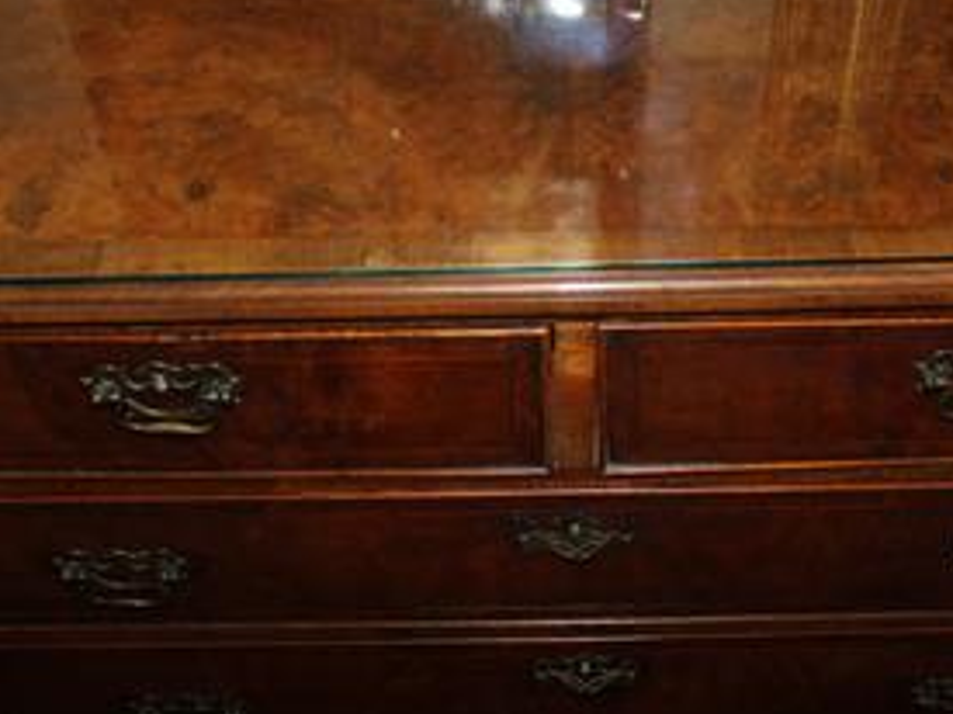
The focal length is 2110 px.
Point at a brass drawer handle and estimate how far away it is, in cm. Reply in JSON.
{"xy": [164, 396], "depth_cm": 111.4}
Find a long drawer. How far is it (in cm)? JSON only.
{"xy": [573, 552], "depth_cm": 120.6}
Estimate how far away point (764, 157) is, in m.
1.080
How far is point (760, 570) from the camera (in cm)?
123.3
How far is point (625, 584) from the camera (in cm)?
124.3
